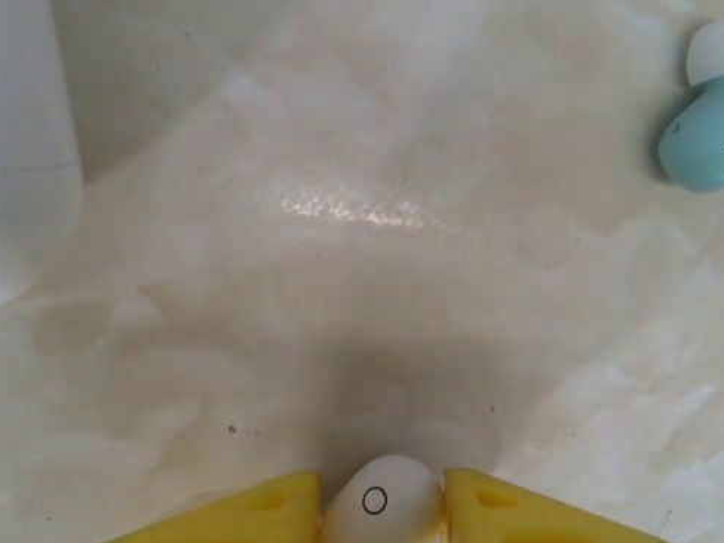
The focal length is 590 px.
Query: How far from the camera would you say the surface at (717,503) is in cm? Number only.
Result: 12.7
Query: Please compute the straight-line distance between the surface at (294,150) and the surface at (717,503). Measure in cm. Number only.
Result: 12.2
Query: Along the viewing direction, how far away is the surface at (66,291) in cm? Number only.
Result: 7.5
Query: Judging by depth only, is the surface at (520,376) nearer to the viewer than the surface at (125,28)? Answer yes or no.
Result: no
